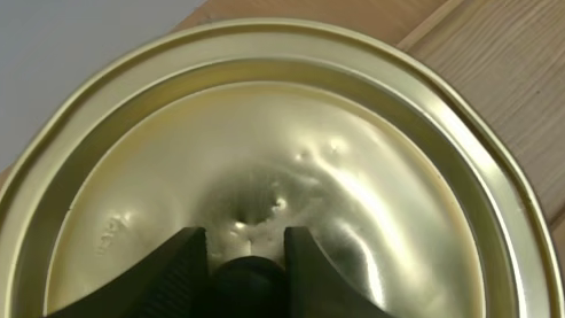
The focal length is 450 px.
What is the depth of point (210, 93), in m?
0.149
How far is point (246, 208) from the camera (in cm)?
14.0
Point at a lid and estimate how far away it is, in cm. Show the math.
Location: (251, 129)
Edge pixels: (15, 166), (546, 231)
Size in pixels = sqrt((546 - 15)**2 + (231 - 166)**2) = 535 px
Physical size ~ 16.1 cm
Depth = focal length * physical size / size in pixels = 450 * 16.1 / 535 = 13.5 cm
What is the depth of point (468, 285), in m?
0.131
